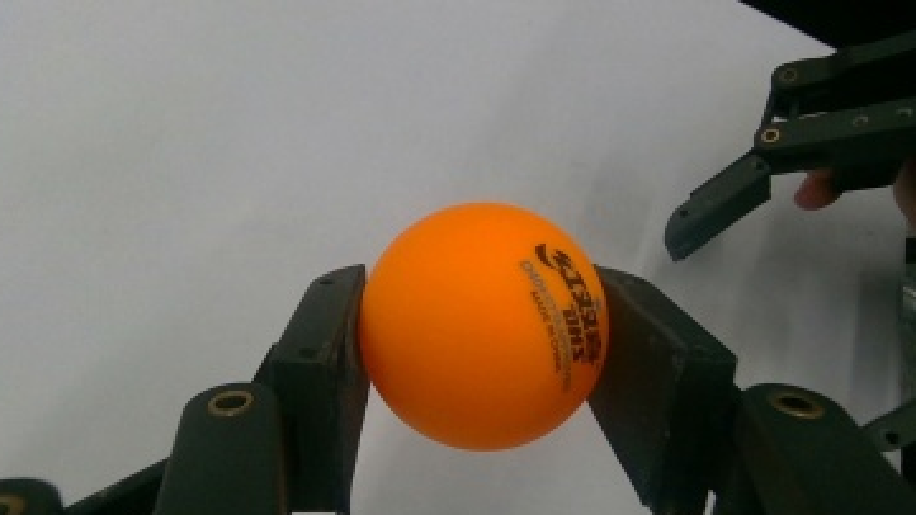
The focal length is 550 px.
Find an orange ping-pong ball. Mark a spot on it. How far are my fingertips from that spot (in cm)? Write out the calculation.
Where the fingertips would meet: pixel (467, 314), depth ≈ 11.2 cm
Orange ping-pong ball: pixel (485, 325), depth ≈ 8.2 cm
Forward = object depth - fingertip depth = 8.2 - 11.2 = -3.0 cm
Right of the fingertips ≈ 0.0 cm
Down from the fingertips ≈ 0.1 cm
Distance = sqrt(forward^2 + right^2 + down^2) = sqrt((-3.0)^2 + 0.0^2 + 0.1^2) = 3.0 cm
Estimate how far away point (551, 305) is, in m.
0.084
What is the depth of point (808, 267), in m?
0.243
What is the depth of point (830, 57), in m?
0.174
